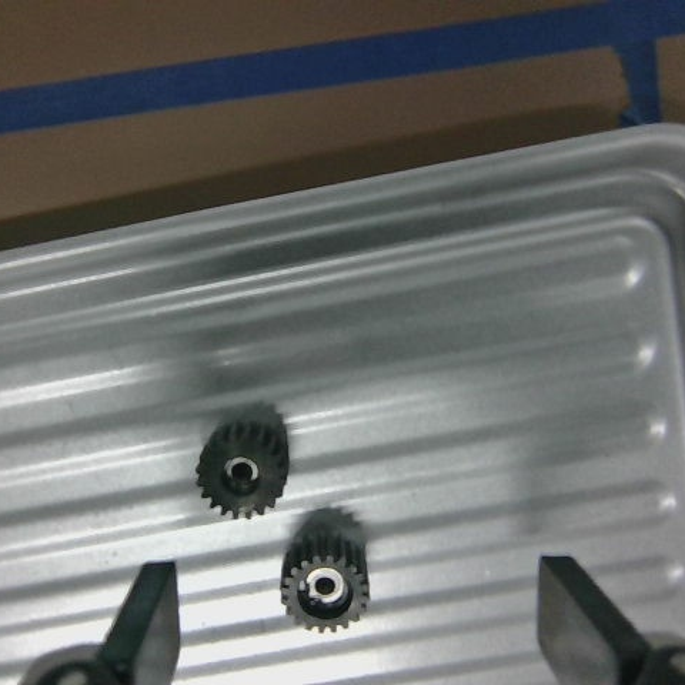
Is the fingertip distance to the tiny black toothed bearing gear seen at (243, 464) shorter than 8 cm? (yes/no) Yes
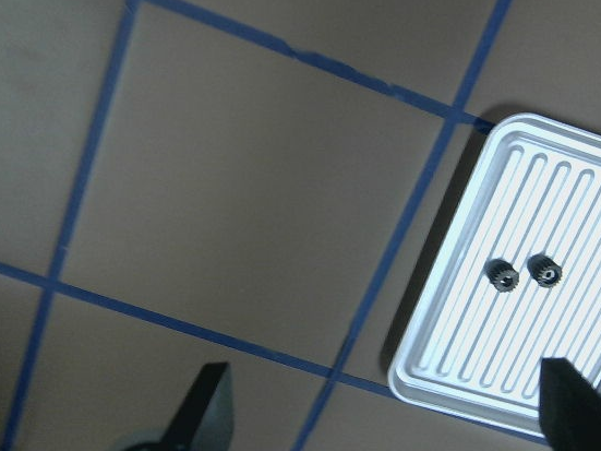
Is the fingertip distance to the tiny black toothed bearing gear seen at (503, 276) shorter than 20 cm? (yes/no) No
